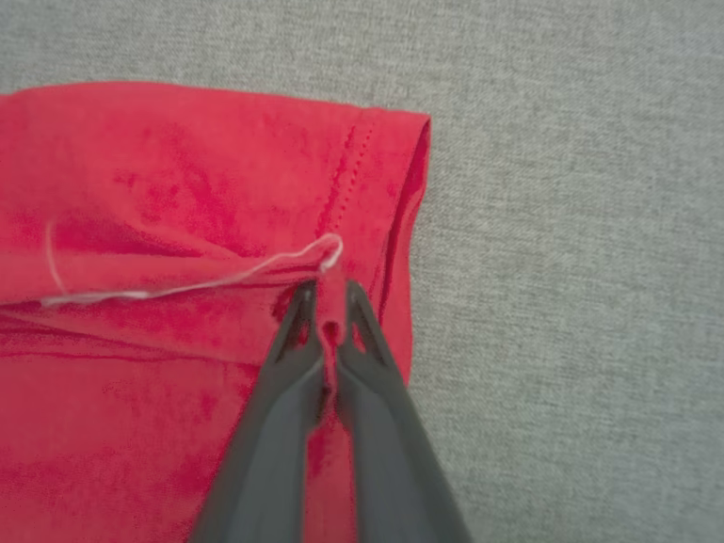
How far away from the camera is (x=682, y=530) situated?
128mm

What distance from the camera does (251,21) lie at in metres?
0.140

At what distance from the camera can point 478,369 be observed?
130 mm

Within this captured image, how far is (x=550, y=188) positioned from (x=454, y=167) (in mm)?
27

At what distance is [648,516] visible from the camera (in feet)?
0.419

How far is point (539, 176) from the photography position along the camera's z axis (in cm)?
13.5

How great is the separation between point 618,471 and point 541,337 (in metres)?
0.039

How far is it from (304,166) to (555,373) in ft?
0.283

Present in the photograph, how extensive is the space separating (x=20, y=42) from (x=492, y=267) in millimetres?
170

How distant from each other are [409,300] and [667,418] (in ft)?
0.240

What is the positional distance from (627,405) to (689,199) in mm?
60

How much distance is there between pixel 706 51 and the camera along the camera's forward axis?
5.61 inches

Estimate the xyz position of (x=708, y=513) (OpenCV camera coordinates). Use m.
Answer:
(0.089, 0.062, 0.128)

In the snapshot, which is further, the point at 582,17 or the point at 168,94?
the point at 582,17

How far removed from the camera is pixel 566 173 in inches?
5.34

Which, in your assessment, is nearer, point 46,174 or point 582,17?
point 46,174

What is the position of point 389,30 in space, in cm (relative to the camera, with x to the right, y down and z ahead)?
(0.8, -7.5, 14.1)

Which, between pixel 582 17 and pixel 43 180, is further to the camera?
pixel 582 17

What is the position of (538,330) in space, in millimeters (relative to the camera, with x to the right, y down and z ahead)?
(47, 16, 131)

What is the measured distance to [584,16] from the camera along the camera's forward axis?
0.469 feet

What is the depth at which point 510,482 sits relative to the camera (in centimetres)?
12.8
